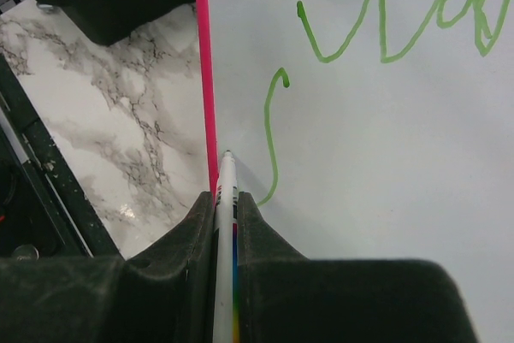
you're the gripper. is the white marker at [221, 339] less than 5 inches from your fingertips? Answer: yep
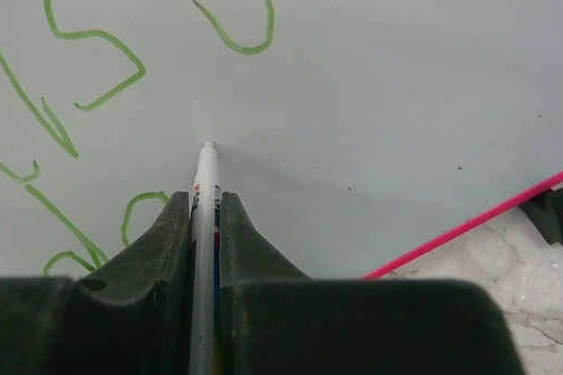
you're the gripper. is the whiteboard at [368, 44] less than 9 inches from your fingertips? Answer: yep
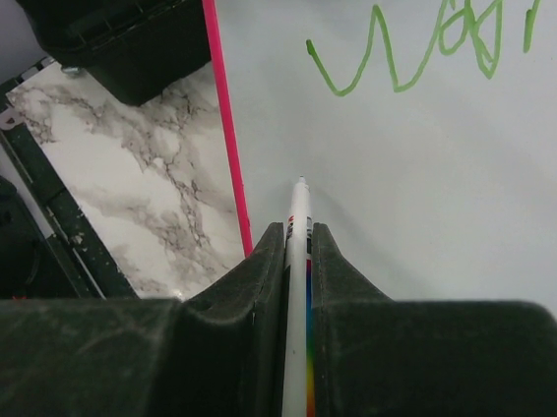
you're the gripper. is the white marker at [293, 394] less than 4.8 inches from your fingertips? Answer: yep
